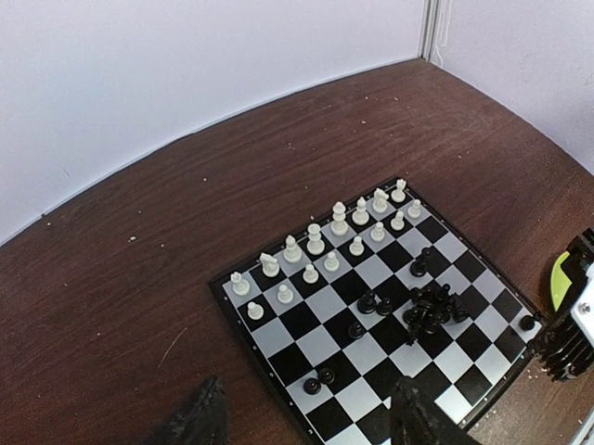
Prompt: From the fingertips, how far forward (along the gripper axis) is the black pawn @ <419, 264>?
Response: 21.5 cm.

Prompt: I want to know the distance between the gripper fingertips and the black-and-white checked board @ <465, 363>.
Response: 23.9 cm.

Prompt: In which direction and by how much should the end effector translate sideways to align with the black pawn @ <419, 264>?
Response: 12.0 cm to the right.

